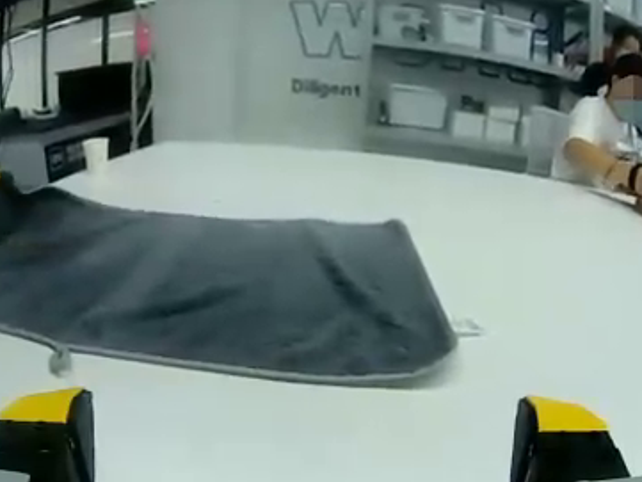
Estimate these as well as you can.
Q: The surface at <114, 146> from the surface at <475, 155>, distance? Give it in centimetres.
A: Roughly 274.2 centimetres in a straight line.
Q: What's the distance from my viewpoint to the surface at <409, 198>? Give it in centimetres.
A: I'd estimate 78.4 centimetres.
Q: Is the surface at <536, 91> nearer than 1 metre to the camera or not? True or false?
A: False
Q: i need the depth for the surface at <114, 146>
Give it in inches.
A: The surface at <114, 146> sits about 99.7 inches away.
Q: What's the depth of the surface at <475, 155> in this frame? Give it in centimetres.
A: 256.8 centimetres from the camera.
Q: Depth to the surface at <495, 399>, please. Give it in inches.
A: 10.9 inches from the camera.
